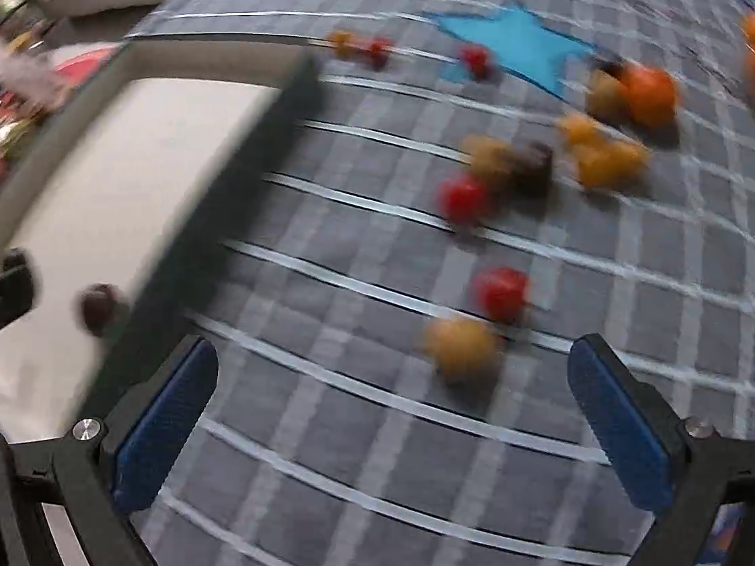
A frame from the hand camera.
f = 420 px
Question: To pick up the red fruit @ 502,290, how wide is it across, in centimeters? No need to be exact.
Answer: Around 2 cm.

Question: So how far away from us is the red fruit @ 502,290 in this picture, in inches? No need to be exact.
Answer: Around 6 in.

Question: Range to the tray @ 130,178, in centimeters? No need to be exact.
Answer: Around 24 cm.

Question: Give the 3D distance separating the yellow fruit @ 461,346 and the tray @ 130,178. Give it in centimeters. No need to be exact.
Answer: Around 23 cm.

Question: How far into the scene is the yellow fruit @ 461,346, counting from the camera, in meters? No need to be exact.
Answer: Around 0.15 m.

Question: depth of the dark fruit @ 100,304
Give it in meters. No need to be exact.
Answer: Around 0.17 m.

